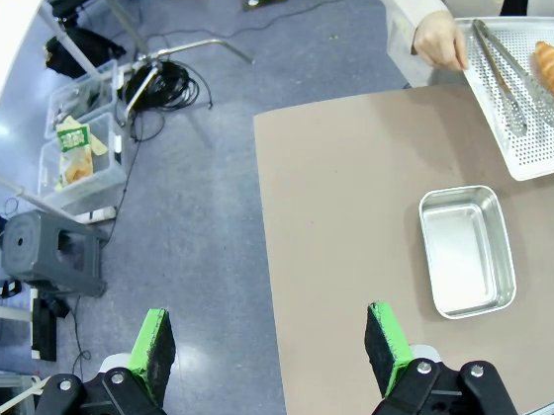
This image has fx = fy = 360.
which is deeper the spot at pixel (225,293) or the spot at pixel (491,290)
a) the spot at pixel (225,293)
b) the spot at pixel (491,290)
a) the spot at pixel (225,293)
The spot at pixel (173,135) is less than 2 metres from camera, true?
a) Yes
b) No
a) Yes
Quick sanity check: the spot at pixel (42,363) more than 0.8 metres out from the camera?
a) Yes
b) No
a) Yes
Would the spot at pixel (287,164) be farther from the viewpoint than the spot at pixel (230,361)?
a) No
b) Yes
a) No
